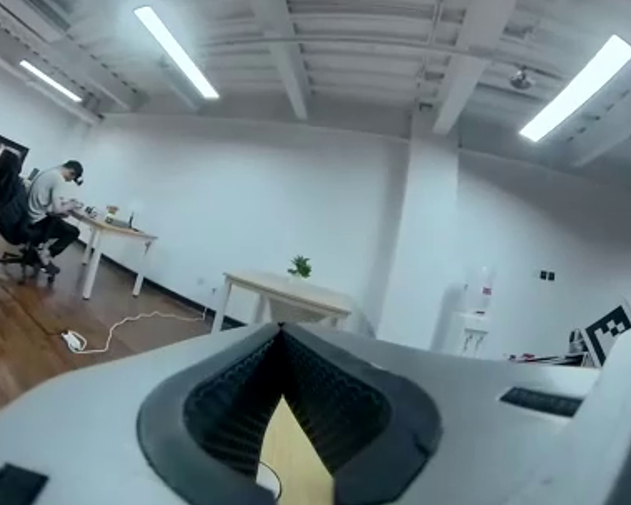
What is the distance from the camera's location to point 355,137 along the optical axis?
9.417 ft

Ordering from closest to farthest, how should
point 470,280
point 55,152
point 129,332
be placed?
point 129,332, point 470,280, point 55,152

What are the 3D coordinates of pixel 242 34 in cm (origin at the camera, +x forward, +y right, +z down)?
(184.7, -69.1, -214.2)

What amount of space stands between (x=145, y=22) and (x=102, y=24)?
171.6cm

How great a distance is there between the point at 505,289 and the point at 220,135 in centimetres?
406.1

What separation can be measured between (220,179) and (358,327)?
8.189 feet

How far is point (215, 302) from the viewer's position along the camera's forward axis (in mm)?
3039

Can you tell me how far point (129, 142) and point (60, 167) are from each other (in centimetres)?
217.8

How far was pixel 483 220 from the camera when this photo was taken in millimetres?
2642

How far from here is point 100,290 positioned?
228.1 cm

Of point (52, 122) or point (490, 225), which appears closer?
point (490, 225)

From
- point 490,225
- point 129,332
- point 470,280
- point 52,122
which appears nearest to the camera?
point 129,332

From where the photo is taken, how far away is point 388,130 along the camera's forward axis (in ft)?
9.009

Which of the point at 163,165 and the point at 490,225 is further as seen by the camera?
the point at 163,165

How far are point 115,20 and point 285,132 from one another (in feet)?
7.877

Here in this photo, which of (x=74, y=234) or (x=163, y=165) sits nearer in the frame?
(x=74, y=234)

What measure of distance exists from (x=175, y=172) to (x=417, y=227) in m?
3.281

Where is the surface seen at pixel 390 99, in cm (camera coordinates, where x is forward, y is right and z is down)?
(257.0, 92.6, -173.6)

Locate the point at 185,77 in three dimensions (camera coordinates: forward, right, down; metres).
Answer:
(2.626, -1.760, -2.339)

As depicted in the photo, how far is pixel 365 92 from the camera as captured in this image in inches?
99.69

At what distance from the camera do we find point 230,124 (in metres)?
3.128

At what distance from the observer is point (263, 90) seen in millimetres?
2856

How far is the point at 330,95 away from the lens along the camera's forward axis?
9.006 ft
